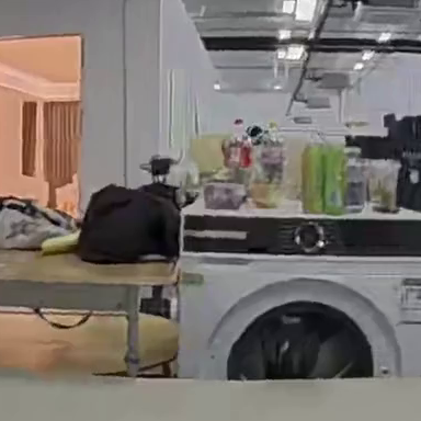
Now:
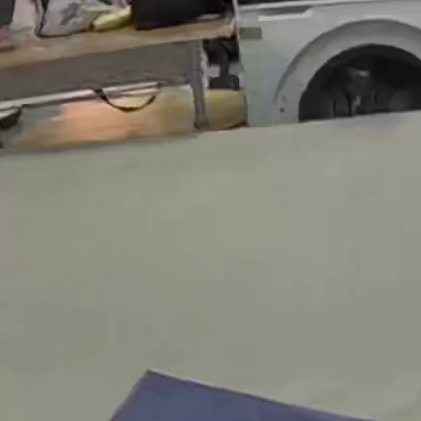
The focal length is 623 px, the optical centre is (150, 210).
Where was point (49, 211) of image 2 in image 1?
out of view
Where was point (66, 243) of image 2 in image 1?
out of view
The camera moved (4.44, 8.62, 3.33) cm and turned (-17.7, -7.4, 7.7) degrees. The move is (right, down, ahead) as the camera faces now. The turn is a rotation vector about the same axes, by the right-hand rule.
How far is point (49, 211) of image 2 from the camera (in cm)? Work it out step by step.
Same point in image 1: out of view, so can't triangulate
Depth by eye ≈ 81.3 cm
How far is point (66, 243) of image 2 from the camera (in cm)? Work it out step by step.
Same point in image 1: out of view, so can't triangulate
Depth by eye ≈ 70.1 cm
